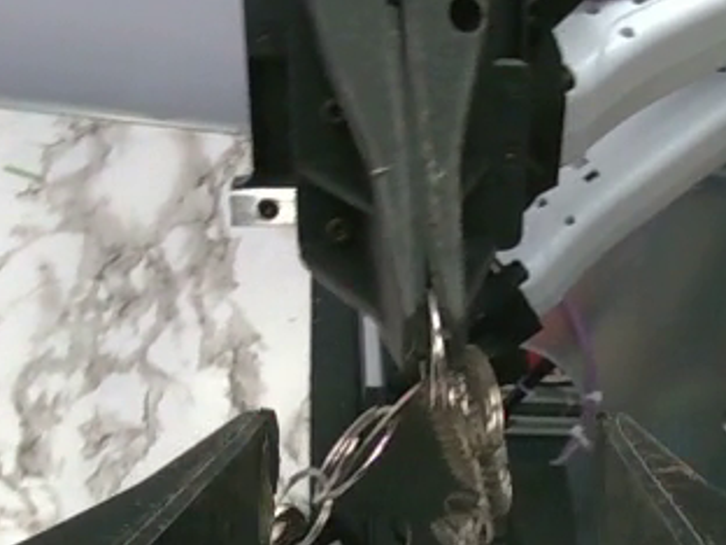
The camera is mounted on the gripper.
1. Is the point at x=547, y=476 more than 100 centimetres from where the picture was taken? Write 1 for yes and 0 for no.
0
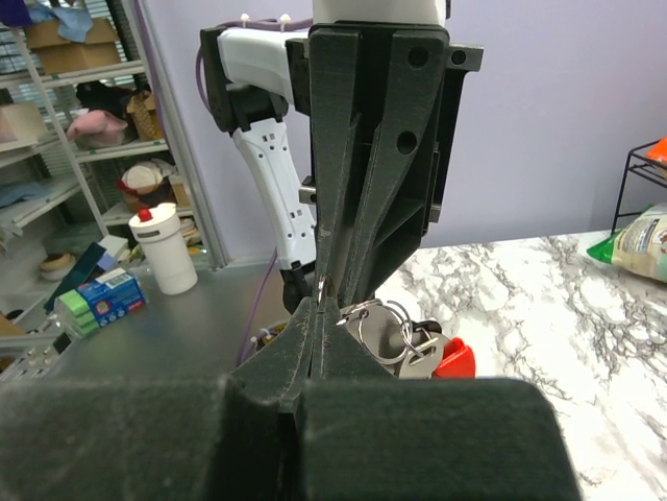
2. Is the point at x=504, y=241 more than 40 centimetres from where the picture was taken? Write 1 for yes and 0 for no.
1
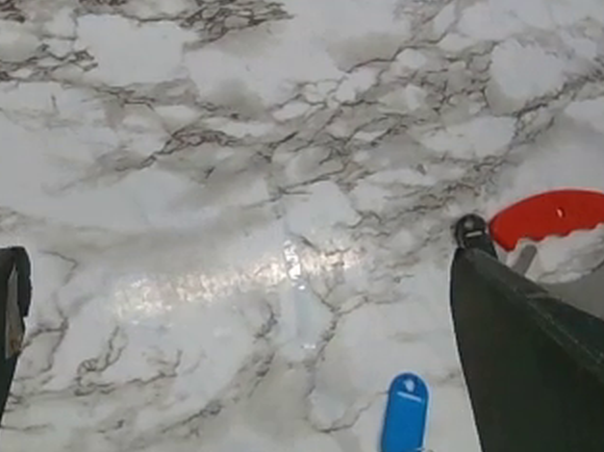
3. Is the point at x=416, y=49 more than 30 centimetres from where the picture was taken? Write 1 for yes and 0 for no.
1
